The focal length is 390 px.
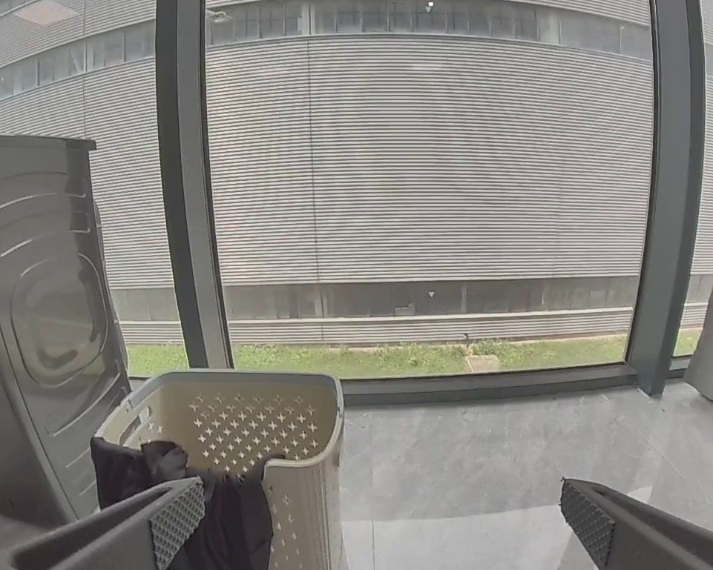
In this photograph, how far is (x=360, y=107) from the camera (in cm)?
102.0

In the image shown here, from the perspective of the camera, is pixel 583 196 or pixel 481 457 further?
pixel 583 196

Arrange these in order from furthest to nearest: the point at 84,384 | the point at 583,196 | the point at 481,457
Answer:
the point at 583,196 > the point at 481,457 > the point at 84,384

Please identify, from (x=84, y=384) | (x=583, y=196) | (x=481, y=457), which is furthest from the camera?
(x=583, y=196)

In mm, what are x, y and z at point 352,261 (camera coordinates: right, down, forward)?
(-13, -71, 1148)

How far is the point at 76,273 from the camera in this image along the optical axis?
2.501ft

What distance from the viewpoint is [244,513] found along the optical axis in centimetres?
45.5

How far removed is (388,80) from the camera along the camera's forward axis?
99.8 centimetres

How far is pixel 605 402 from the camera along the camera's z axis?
1.097 meters

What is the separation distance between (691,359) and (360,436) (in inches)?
46.04

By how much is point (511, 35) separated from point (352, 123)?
53.7cm

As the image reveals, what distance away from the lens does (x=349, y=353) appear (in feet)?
4.046

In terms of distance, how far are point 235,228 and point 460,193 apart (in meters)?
0.671

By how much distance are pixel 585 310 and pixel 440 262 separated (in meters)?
0.550

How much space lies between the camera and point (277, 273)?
45.67 inches

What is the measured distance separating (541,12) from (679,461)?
4.372 ft

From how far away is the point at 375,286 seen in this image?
3.844 feet

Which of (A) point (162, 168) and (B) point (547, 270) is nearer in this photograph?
(A) point (162, 168)

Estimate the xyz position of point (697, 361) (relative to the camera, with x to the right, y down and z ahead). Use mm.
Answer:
(1160, 260, 1025)

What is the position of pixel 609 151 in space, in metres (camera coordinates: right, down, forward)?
(0.793, -0.425, 1.038)

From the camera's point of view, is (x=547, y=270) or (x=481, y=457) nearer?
(x=481, y=457)

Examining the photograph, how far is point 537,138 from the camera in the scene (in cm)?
103.5

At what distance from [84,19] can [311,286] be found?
1.149m
